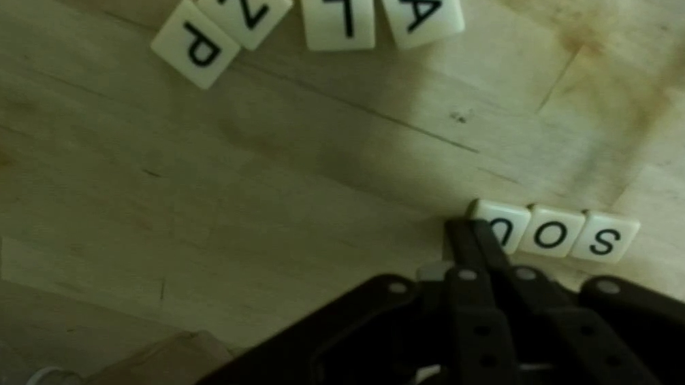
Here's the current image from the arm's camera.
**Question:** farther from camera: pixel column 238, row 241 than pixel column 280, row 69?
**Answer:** yes

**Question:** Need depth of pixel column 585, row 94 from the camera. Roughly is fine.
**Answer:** roughly 6 inches

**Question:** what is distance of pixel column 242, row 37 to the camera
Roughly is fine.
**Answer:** roughly 5 inches

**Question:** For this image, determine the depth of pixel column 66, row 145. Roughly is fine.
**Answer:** roughly 7 inches

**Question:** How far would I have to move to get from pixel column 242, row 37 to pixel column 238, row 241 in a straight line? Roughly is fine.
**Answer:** roughly 3 inches

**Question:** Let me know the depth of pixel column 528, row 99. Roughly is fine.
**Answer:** roughly 6 inches

